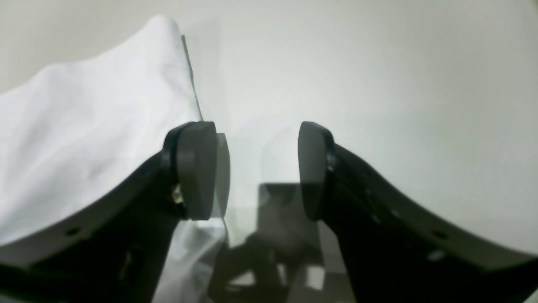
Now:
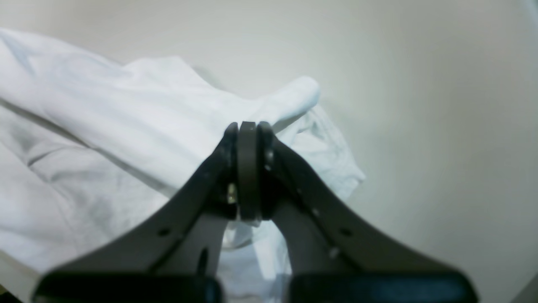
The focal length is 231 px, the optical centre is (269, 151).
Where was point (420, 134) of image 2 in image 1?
out of view
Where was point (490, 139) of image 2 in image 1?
out of view
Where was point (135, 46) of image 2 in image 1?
out of view
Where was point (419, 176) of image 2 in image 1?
out of view
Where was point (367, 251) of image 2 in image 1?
on the gripper
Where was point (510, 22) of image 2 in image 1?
out of view
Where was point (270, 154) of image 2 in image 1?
on the gripper
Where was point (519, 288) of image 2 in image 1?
out of view
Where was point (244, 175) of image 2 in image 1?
moved
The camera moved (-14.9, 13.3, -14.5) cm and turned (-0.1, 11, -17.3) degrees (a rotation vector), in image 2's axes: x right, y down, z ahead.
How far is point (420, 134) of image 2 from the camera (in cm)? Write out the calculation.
Match in image 1: out of view, so can't triangulate
Depth by eye ≈ 25.8 cm
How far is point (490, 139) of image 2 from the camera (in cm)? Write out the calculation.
Match in image 1: out of view, so can't triangulate
Depth by eye ≈ 26.8 cm
